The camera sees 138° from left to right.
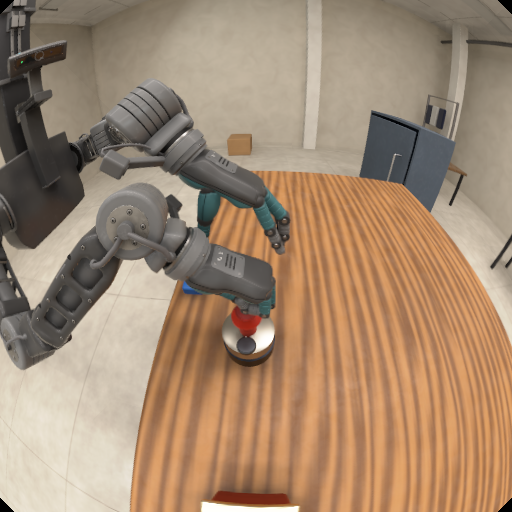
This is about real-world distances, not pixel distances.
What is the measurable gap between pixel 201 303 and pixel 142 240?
397 millimetres

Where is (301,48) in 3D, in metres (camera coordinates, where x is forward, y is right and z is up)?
(2.794, 0.934, 4.261)

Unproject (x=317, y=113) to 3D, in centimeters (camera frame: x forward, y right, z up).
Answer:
(365.4, 129.9, 301.1)

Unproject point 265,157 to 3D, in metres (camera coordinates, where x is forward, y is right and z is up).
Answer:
(3.737, 0.181, 1.873)

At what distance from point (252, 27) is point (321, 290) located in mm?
5110

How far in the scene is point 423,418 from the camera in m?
0.271

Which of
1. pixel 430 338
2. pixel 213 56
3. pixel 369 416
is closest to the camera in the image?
pixel 369 416

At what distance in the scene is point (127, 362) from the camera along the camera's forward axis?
110.2 centimetres

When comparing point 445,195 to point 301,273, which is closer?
point 301,273

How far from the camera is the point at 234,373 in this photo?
40.4 cm

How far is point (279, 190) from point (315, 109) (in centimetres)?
396.5

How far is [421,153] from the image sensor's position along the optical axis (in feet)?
4.385

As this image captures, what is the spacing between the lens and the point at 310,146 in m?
4.205

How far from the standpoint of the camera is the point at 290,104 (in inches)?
147.64

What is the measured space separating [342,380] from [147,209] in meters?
0.471

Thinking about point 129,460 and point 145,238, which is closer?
point 145,238

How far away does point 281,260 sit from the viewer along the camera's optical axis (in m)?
0.645

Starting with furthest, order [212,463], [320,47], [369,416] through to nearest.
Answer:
1. [320,47]
2. [369,416]
3. [212,463]

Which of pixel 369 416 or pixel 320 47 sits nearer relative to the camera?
pixel 369 416

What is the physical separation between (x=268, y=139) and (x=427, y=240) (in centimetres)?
451.3

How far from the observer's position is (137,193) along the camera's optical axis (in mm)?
161

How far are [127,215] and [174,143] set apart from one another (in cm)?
9.5

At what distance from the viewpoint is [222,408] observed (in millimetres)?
347
